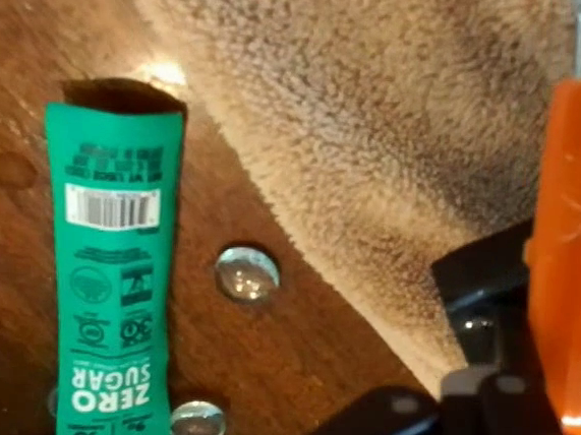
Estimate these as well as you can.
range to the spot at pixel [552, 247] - 0.143 meters
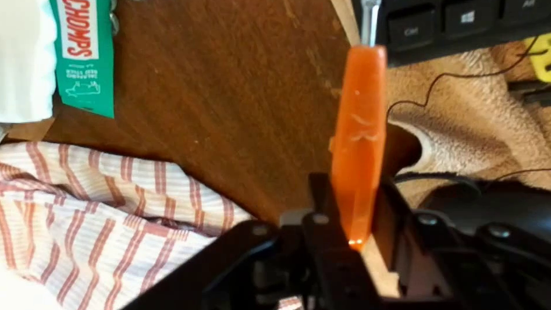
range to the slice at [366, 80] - 0.149 meters
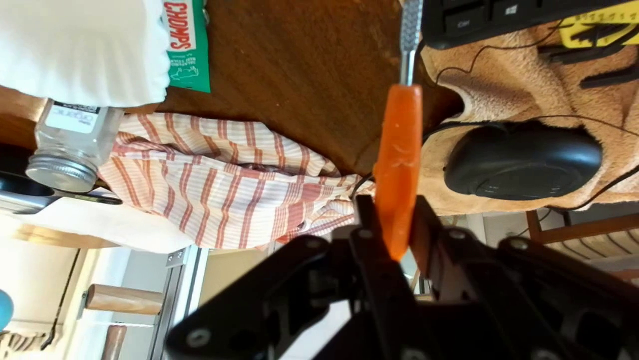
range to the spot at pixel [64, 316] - 2.640 meters
